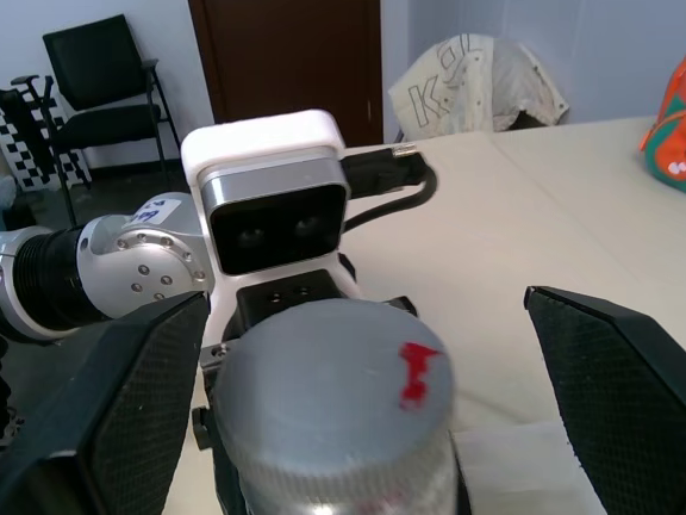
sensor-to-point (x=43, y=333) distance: 10.3 in.
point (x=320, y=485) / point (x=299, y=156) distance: 3.6 in.
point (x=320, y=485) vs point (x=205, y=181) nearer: Point (x=320, y=485).
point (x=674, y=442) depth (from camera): 2.4 in.
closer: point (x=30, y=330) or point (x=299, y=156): Point (x=299, y=156).
